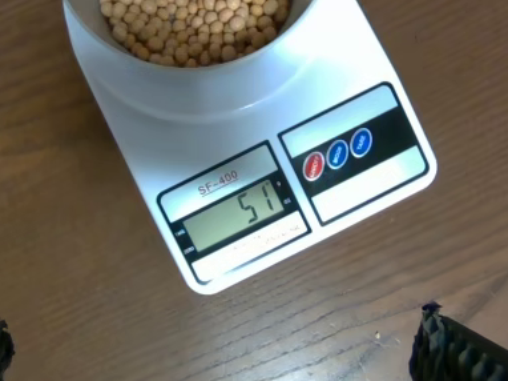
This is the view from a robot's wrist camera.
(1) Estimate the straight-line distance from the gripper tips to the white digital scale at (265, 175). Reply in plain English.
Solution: The fingertips are 145 mm from the white digital scale at (265, 175).
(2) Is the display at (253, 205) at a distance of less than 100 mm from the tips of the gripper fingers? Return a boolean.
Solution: false
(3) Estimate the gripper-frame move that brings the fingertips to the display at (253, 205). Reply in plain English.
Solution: In the end effector's own frame, reaching the display at (253, 205) takes a move of 21 mm right, 39 mm down and 134 mm forward.
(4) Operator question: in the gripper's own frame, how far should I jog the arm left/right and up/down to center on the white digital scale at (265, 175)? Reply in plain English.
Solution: The sideways and vertical offset from the gripper's axis to the white digital scale at (265, 175) is 28 mm right and 24 mm down.
